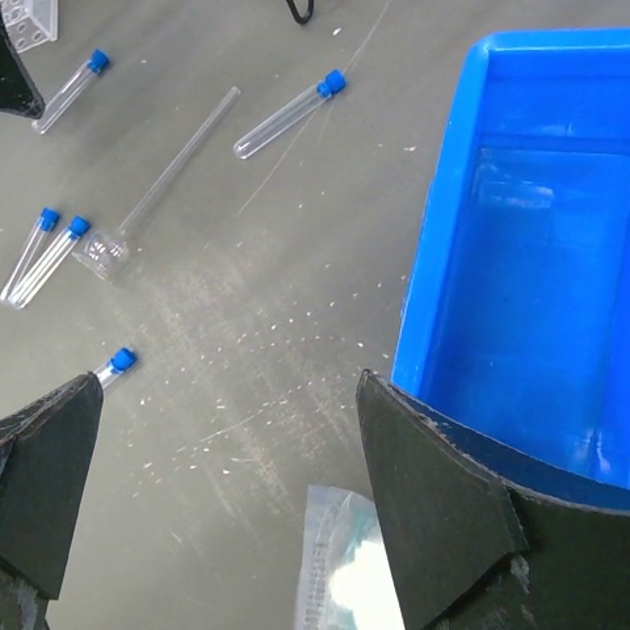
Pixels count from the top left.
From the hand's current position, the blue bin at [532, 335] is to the right.
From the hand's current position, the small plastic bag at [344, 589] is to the right.
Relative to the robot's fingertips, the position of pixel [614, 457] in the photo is lower.
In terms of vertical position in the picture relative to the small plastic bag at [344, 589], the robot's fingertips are further up.
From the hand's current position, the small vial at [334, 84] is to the right.
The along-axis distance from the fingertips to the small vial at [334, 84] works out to 263 mm.
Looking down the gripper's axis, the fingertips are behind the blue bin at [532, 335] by 86 mm.
